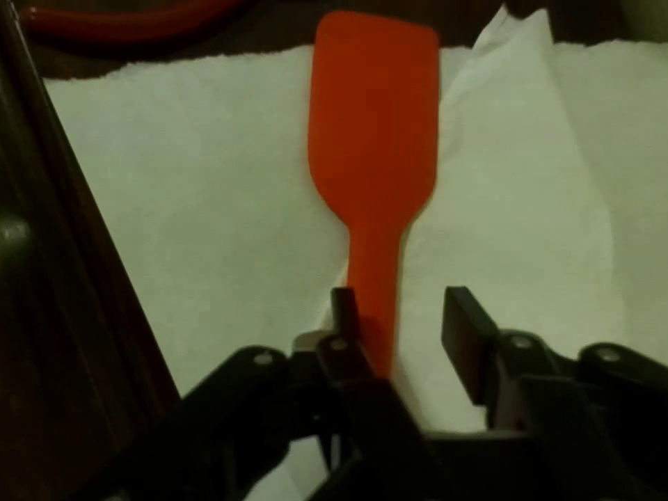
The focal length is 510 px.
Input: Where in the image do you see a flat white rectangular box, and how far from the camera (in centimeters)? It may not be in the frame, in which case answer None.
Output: None
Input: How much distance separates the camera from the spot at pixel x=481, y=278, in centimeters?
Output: From where the picture was taken, the spot at pixel x=481, y=278 is about 22.2 cm away.
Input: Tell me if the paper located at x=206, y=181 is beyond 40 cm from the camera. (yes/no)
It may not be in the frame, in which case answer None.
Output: no
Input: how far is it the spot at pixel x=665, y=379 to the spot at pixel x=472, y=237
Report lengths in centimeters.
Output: distance from the spot at pixel x=665, y=379 to the spot at pixel x=472, y=237 is roughly 11.6 cm
